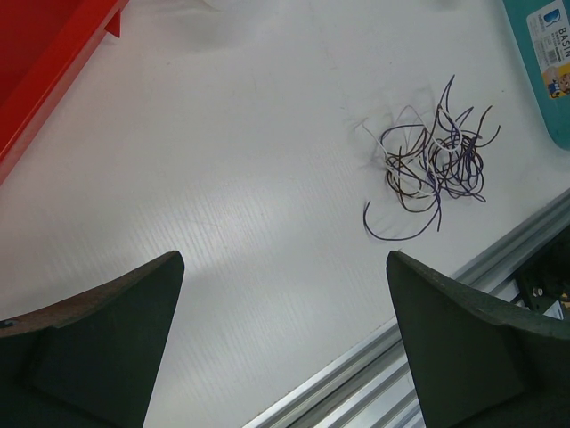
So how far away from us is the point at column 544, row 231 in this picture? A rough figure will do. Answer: 50 centimetres
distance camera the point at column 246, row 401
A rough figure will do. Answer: 29 centimetres
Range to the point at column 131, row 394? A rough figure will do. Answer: 10 centimetres
